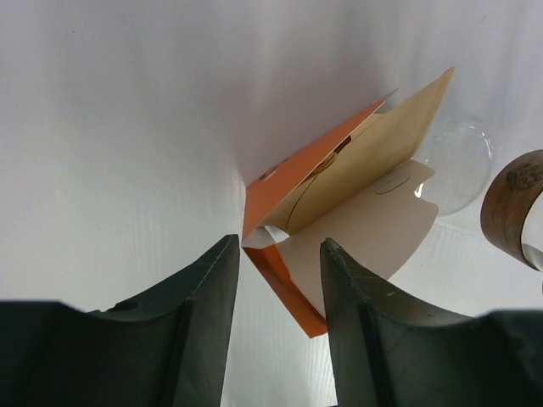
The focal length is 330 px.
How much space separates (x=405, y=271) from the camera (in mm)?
314

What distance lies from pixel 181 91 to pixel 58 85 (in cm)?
7.4

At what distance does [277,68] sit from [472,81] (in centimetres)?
15.8

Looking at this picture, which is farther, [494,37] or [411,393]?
[494,37]

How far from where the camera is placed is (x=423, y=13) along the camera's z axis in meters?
0.23

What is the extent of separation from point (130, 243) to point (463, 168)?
0.28 meters

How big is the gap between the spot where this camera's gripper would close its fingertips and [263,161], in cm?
11.2

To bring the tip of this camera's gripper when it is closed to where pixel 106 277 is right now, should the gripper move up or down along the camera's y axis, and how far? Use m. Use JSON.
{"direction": "down", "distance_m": 0.038}

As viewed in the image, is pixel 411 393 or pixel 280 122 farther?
pixel 280 122

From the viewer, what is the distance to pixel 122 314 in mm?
65

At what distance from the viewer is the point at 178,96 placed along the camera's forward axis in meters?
0.22

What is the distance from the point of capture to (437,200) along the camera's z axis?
293mm

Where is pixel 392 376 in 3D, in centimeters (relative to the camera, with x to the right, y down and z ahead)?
(2.1, 3.2, 6.0)

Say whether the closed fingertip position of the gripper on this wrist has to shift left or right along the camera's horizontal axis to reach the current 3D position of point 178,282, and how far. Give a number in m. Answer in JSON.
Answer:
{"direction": "left", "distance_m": 0.028}

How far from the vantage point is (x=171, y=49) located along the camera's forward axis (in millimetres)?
210

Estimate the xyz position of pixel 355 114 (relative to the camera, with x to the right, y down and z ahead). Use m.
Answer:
(0.060, -0.068, 0.250)

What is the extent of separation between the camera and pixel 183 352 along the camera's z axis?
0.07 m

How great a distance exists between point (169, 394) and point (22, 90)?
0.713ft

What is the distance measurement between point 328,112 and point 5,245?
0.25 m

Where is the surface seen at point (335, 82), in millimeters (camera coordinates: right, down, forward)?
(43, -88, 239)

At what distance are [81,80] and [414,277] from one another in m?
0.32

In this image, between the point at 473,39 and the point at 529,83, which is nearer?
the point at 473,39

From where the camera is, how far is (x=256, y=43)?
219mm

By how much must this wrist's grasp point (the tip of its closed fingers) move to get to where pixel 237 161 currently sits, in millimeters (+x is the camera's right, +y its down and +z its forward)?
(-29, -50, 95)

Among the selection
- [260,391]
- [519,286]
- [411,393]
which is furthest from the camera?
[519,286]

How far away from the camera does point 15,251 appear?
235mm

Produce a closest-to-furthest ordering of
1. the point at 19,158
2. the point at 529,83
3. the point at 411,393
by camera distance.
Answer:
1. the point at 411,393
2. the point at 19,158
3. the point at 529,83
